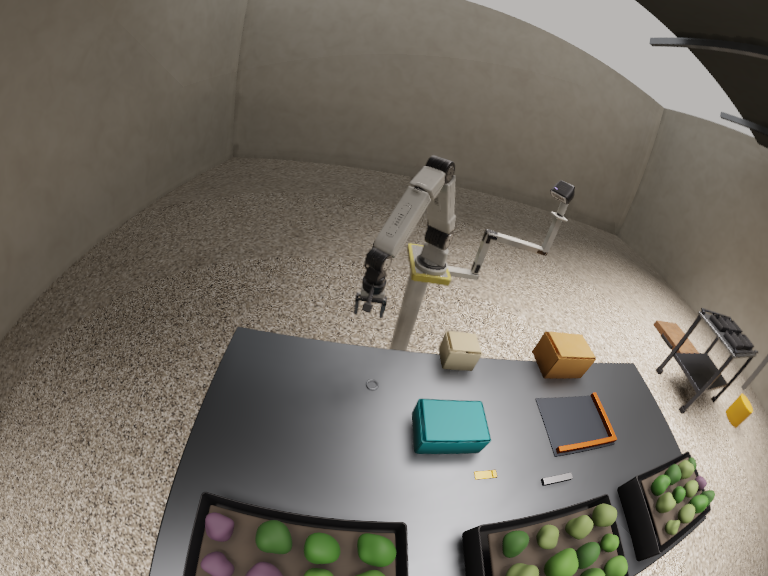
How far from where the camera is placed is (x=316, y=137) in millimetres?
5908

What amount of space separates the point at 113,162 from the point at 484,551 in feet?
15.66

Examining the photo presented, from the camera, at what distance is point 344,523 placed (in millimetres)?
494

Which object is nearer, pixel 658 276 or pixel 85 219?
pixel 85 219

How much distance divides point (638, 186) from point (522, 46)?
528.9 centimetres

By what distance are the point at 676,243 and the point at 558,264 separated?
4.76 meters

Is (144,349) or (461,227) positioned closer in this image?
(144,349)

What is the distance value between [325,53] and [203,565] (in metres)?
7.07

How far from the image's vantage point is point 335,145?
6.03 m

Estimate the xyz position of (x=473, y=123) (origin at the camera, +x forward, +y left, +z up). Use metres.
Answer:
(5.687, -1.977, 3.633)

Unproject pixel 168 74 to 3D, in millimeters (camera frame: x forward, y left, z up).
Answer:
(2849, 3286, 3255)

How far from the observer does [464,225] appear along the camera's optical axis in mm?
4533

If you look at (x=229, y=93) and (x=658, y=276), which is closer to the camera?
(x=229, y=93)

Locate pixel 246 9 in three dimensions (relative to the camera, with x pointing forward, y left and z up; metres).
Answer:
(3.936, 2.989, 6.054)

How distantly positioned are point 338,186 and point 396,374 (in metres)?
4.67

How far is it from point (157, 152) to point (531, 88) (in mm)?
7428

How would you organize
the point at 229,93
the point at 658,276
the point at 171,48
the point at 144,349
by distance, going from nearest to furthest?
the point at 144,349, the point at 171,48, the point at 229,93, the point at 658,276

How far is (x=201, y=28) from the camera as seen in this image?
3.01 metres

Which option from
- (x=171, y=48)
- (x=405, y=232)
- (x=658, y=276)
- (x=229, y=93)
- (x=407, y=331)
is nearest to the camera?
(x=405, y=232)

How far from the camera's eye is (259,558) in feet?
1.20

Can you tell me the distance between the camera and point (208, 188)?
422.5 cm

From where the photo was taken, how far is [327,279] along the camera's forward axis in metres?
2.74

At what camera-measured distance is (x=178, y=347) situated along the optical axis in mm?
1762
